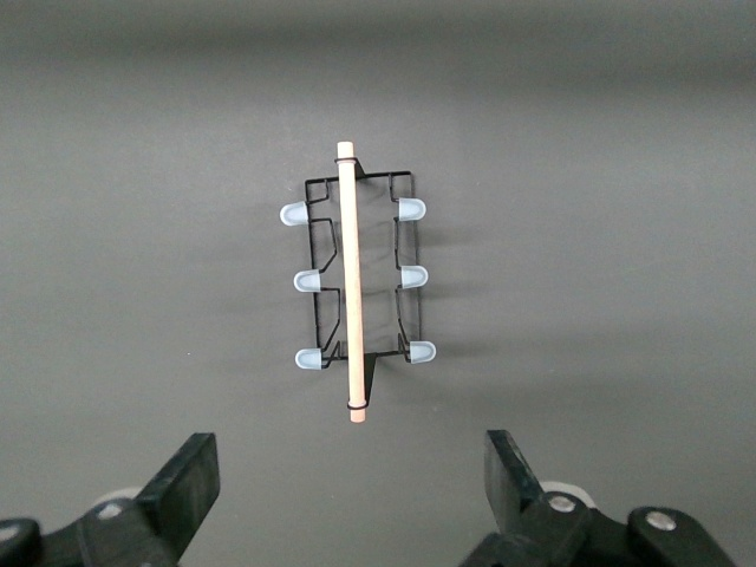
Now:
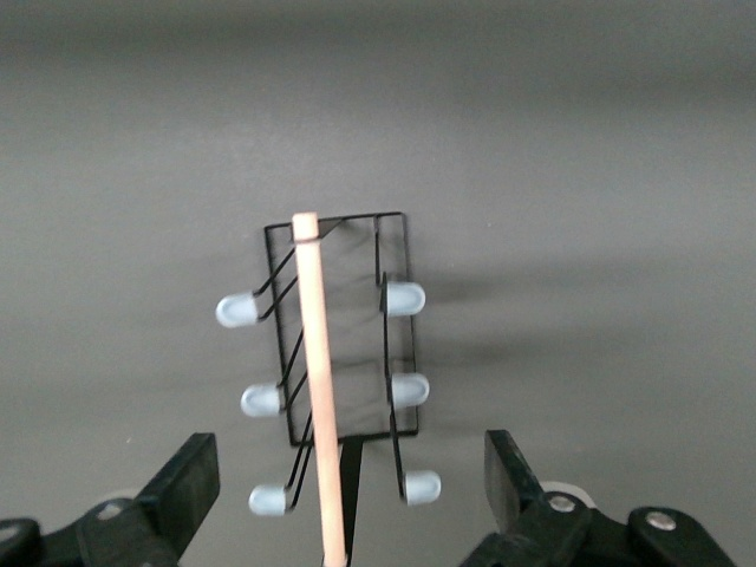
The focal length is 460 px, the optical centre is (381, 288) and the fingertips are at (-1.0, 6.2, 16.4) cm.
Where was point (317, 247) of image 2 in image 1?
[353, 166]
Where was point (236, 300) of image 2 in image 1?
[295, 207]
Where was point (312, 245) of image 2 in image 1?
[350, 163]
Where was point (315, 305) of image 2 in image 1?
[352, 210]
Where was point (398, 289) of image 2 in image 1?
[407, 202]
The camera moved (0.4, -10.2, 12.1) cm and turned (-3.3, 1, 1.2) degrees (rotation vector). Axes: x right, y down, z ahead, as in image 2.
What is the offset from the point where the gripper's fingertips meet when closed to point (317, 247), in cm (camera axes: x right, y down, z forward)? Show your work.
In image 1: (353, 166)
Lens distortion: small
Without the rotation = (353, 166) rotated by (3.3, -1, -1.2) degrees = (342, 138)
Parallax in y = 138 - 247 = -109 px
Pixels from centre = 138 - 288 = -150 px
Depth = (focal length × move down - pixels from centre × move ahead) / parallax = (460 × (-10.2) - (-150) × 12.1) / (-109) = (-4692 - (-1815)) / (-109) = -2877 / (-109) = 26.4 cm
Right of the camera = (x - centre x) × depth / focal length = (317 - 381) × 26.4 / 460 = -3.7 cm
Down from the camera = (y - centre y) × depth / focal length = (247 - 288) × 26.4 / 460 = -2.4 cm
From the fingertips = (right, down, depth) - fingertips = (-3.7, -2.4, 26.4) - (-1.0, 6.2, 16.4) = (-2.7, -8.6, 10.0) cm
Between the fingers? no
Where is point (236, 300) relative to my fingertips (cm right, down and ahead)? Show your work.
In image 1: (295, 207)
Lens distortion: small
Without the rotation = (295, 207) rotated by (3.3, -1, -1.2) degrees = (284, 181)
Parallax in y = 181 - 300 = -119 px
Pixels from centre = 181 - 288 = -107 px
Depth = (focal length × move down - pixels from centre × move ahead) / parallax = (460 × (-10.2) - (-107) × 12.1) / (-119) = (-4692 - (-1294.7)) / (-119) = -3397.3 / (-119) = 28.5 cm
Right of the camera = (x - centre x) × depth / focal length = (236 - 381) × 28.5 / 460 = -9.0 cm
Down from the camera = (y - centre y) × depth / focal length = (300 - 288) × 28.5 / 460 = 0.7 cm
From the fingertips = (right, down, depth) - fingertips = (-9.0, 0.7, 28.5) - (-1.0, 6.2, 16.4) = (-8.0, -5.5, 12.1) cm
Between the fingers? no
